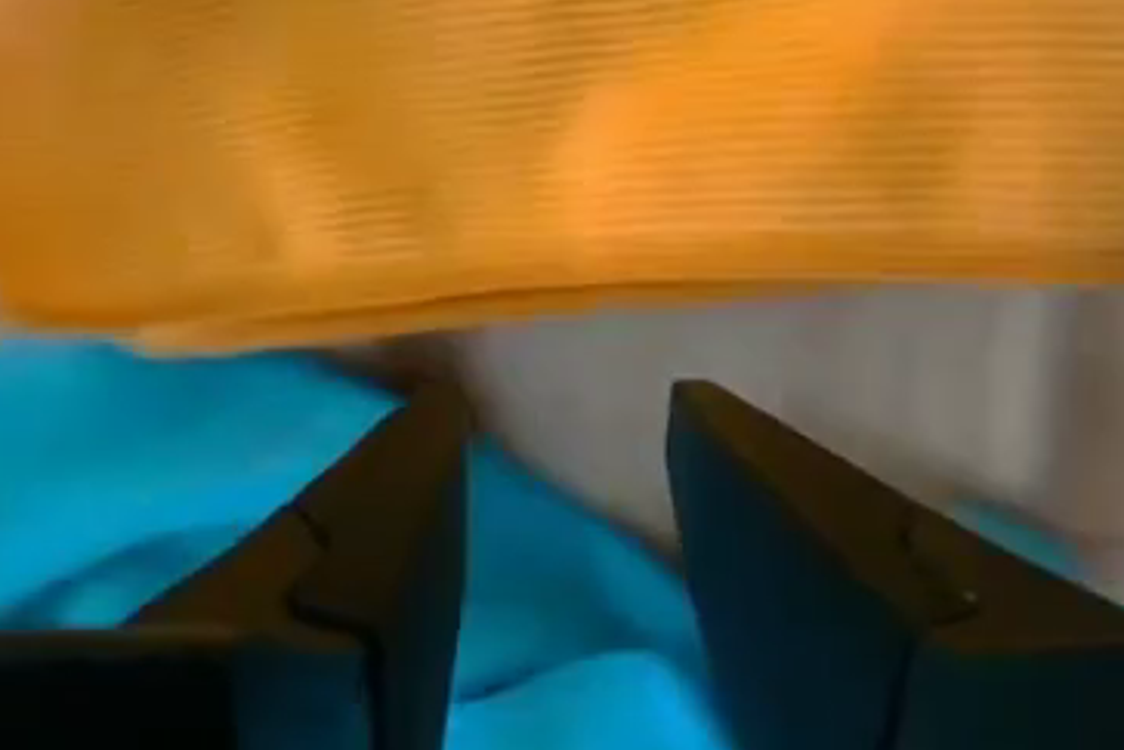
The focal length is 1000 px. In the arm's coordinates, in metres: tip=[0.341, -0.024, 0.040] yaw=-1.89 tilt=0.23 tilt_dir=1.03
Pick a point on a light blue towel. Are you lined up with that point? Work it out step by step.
Light blue towel: at (115, 529)
Going straight down, the gripper lands at: (622, 307)
Error right in the image ≈ -0.087 m
Error up in the image ≈ -0.048 m
Image right, in the arm's axes = (cos(yaw), sin(yaw)) = (cos(-1.89), sin(-1.89)) = (-0.314, -0.949)
Image up, in the arm's axes = (-sin(yaw), cos(yaw)) = (0.949, -0.314)
Move = error right × image right + error up × image up = -0.087 × (-0.314, -0.949) + (-0.048) × (0.949, -0.314) = (-0.018, 0.098) m
Goal = tip + move = (0.341, -0.024) + (-0.018, 0.098) = (0.323, 0.074) m
Distance to move = √((-0.018)² + 0.098²) = 0.100 m
Lined up (within 0.02 m)? 0.100 ≥ 0.02, so no
